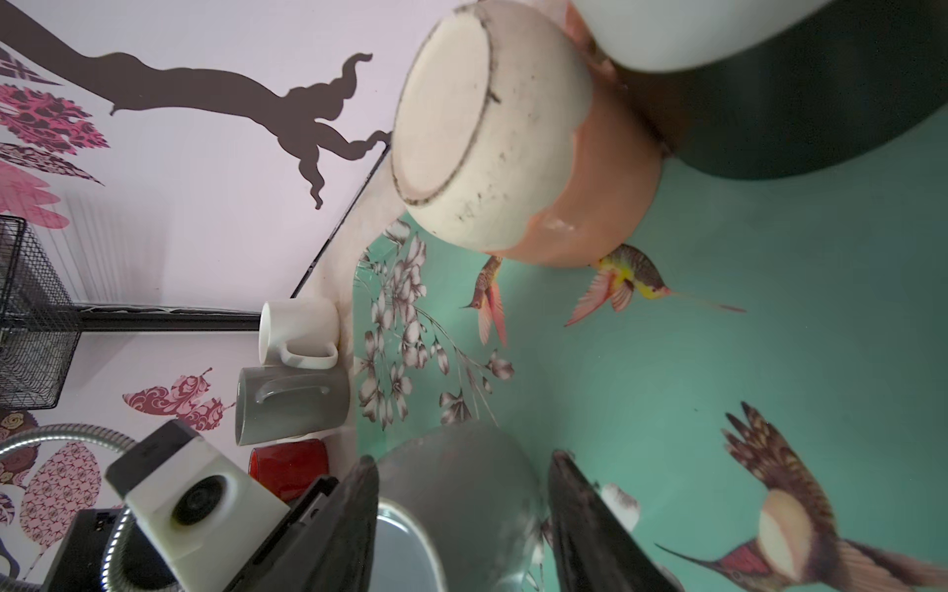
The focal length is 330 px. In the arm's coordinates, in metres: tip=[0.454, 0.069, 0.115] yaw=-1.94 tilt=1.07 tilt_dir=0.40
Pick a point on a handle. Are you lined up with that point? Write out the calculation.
Handle: pixel (311, 362)
Spot straight below the gripper: (629, 434)
Gap right in the picture ~ -0.367 m
Gap up in the picture ~ 0.028 m
Picture right, in the arm's axes = (cos(yaw), sin(yaw)) = (cos(-1.94), sin(-1.94)) = (-0.361, -0.933)
Picture up, in the arm's axes = (-sin(yaw), cos(yaw)) = (0.933, -0.361)
Move = gap right * picture right + gap up * picture up = -0.367 * (-0.361, -0.933) + 0.028 * (0.933, -0.361) = (0.159, 0.332) m
Target = tip + move = (0.454, 0.069) + (0.159, 0.332) = (0.613, 0.401) m
Distance to move = sqrt(0.159**2 + 0.332**2) = 0.368 m
Lined up (within 0.02 m)? 0.368 >= 0.02, so no
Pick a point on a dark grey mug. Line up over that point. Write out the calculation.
Dark grey mug: pixel (291, 401)
Spot straight below the gripper: (629, 434)
Gap right in the picture ~ -0.357 m
Gap up in the picture ~ -0.014 m (as if seen from straight overhead; perspective puts the point's pixel above the landing spot)
Picture right, in the arm's axes = (cos(yaw), sin(yaw)) = (cos(-1.94), sin(-1.94)) = (-0.361, -0.933)
Picture up, in the arm's axes = (-sin(yaw), cos(yaw)) = (0.933, -0.361)
Move = gap right * picture right + gap up * picture up = -0.357 * (-0.361, -0.933) + (-0.014) * (0.933, -0.361) = (0.116, 0.338) m
Target = tip + move = (0.454, 0.069) + (0.116, 0.338) = (0.570, 0.407) m
Distance to move = sqrt(0.116**2 + 0.338**2) = 0.357 m
Lined up before the move (within 0.02 m)? 0.357 >= 0.02, so no
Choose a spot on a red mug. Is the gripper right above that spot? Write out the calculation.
Red mug: pixel (288, 465)
Spot straight below the gripper: (629, 434)
Gap right in the picture ~ -0.433 m
Gap up in the picture ~ -0.096 m
Picture right, in the arm's axes = (cos(yaw), sin(yaw)) = (cos(-1.94), sin(-1.94)) = (-0.361, -0.933)
Picture up, in the arm's axes = (-sin(yaw), cos(yaw)) = (0.933, -0.361)
Move = gap right * picture right + gap up * picture up = -0.433 * (-0.361, -0.933) + (-0.096) * (0.933, -0.361) = (0.067, 0.439) m
Target = tip + move = (0.454, 0.069) + (0.067, 0.439) = (0.521, 0.508) m
Distance to move = sqrt(0.067**2 + 0.439**2) = 0.444 m
Lined up (within 0.02 m)? 0.444 >= 0.02, so no
